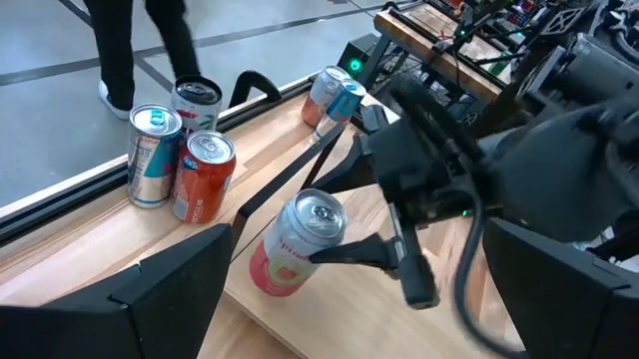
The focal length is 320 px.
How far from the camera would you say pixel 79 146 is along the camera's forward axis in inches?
56.77

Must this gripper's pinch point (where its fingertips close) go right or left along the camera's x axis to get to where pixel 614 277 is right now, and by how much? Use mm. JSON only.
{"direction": "right", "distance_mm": 49}

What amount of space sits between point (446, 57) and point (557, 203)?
1671 millimetres

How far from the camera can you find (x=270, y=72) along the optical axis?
2598mm

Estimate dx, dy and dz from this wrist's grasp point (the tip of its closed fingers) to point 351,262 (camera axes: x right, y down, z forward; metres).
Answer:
(0.016, 0.049, 0.165)

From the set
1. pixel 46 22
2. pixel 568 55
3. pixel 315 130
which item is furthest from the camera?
pixel 46 22

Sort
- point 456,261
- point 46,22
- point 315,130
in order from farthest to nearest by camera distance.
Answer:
point 46,22 > point 315,130 > point 456,261

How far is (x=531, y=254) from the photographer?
82mm

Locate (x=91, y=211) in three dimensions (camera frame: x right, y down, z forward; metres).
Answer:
(-0.283, 0.036, 0.394)

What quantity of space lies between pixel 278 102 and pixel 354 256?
504 mm

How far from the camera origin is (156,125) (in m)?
0.35

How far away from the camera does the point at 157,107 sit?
36.8 centimetres

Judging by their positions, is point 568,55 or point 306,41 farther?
point 306,41

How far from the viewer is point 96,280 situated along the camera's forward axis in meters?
0.35

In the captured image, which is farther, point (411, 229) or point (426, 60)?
point (426, 60)

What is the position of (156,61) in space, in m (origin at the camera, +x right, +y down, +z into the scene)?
(-1.086, -0.797, 2.110)

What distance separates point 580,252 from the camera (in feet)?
0.25

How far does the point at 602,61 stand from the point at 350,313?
343 mm

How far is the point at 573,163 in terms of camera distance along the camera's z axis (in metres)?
0.17

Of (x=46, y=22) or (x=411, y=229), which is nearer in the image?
(x=411, y=229)

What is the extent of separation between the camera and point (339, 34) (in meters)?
3.77

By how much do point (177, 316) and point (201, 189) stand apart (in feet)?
1.08

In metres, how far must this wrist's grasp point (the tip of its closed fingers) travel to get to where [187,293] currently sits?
0.05

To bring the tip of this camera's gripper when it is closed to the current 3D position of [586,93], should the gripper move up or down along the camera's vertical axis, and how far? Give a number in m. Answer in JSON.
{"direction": "up", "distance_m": 0.082}

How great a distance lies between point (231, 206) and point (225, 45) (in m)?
2.49

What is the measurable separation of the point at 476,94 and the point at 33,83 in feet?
7.16

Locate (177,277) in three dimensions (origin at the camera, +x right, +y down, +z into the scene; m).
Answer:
(-0.033, 0.022, 0.074)
